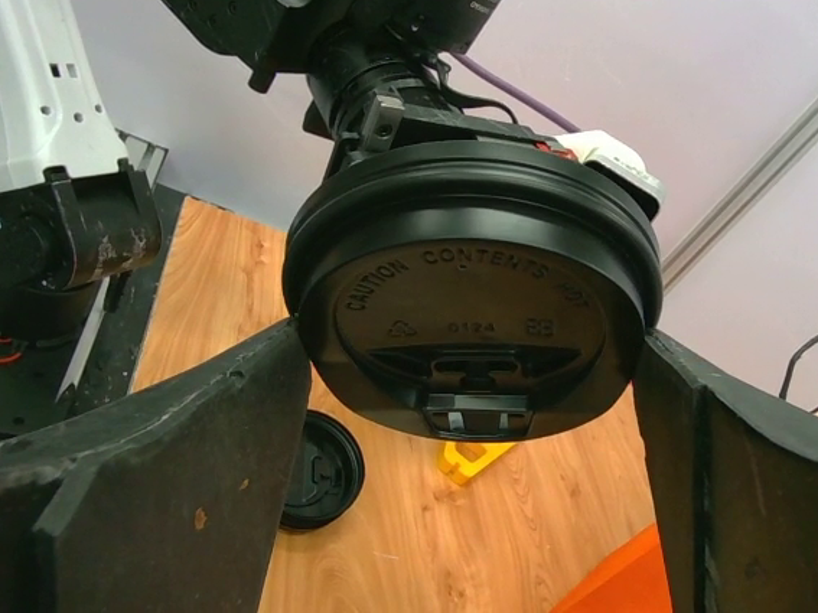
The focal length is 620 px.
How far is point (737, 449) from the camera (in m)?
0.081
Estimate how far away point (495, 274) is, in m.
0.115
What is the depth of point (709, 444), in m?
0.089
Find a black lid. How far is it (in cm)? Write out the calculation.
Position in the image: (329, 468)
Edge pixels: (315, 527), (340, 424)
Size in pixels = sqrt((340 - 315)^2 + (527 - 424)^2) = 106 px
Actual size ≈ 8.4 cm
Depth = focal length * actual size / size in pixels = 620 * 8.4 / 106 = 49.1 cm
